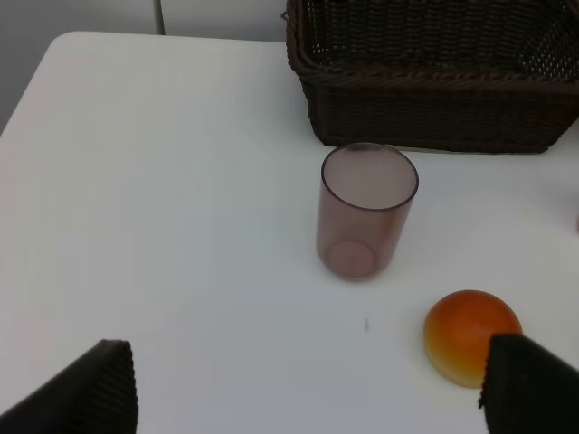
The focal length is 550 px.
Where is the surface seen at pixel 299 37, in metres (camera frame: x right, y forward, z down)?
(0.011, 0.518, -0.166)

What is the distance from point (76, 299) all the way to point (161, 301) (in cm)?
6.6

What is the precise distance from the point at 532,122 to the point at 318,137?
0.663 feet

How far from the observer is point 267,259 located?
1.537 feet

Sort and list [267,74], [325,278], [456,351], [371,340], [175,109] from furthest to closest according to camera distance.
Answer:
[267,74] > [175,109] > [325,278] > [371,340] > [456,351]

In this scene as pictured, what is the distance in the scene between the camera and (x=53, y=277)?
44.8cm

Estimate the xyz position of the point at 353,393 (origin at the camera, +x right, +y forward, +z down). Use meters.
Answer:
(0.046, 0.396, 0.128)

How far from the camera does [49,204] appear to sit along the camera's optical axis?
49.7cm

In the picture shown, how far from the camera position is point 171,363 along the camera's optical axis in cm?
40.4

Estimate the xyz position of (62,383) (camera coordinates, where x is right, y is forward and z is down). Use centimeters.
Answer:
(-3.5, 8.6, 2.6)

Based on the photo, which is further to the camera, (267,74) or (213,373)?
(267,74)

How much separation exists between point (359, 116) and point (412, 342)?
21.1cm

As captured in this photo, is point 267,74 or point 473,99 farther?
point 267,74

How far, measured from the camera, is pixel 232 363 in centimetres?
40.6

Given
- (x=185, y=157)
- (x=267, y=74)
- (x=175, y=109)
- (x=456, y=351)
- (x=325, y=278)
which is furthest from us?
(x=267, y=74)

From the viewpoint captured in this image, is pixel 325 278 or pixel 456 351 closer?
pixel 456 351

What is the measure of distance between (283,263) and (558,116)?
28.5 centimetres

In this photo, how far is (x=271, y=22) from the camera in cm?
69.8

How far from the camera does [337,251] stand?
42.9 cm

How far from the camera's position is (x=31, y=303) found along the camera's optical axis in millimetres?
431

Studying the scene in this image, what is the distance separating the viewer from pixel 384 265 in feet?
1.482

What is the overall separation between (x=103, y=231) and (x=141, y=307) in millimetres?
87

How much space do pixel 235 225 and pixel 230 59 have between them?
10.07 inches
